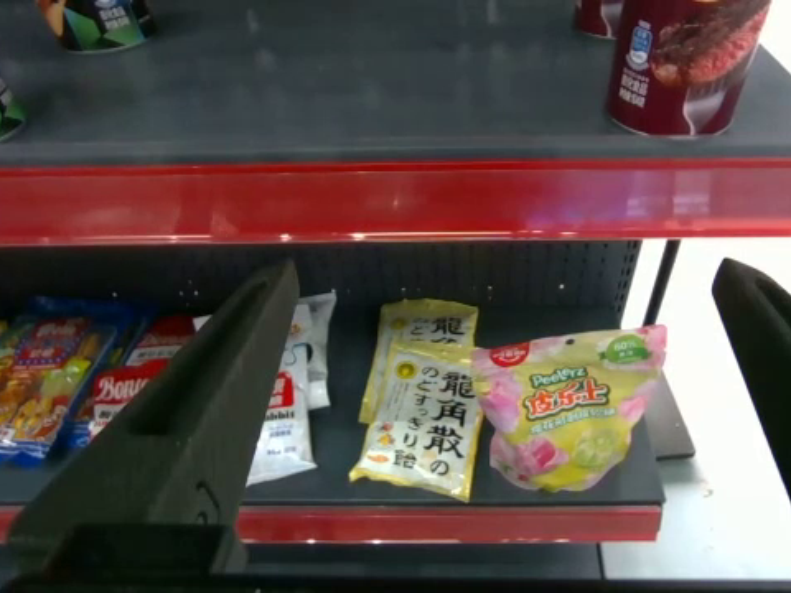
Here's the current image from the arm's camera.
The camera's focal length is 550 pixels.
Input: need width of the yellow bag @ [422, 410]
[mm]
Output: 116 millimeters
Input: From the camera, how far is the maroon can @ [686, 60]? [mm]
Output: 247 millimeters
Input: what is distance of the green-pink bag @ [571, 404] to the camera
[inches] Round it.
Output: 21 inches
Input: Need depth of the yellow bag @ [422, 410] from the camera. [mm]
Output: 636 millimeters
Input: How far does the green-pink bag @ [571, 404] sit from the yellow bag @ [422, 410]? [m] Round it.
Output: 0.19 meters
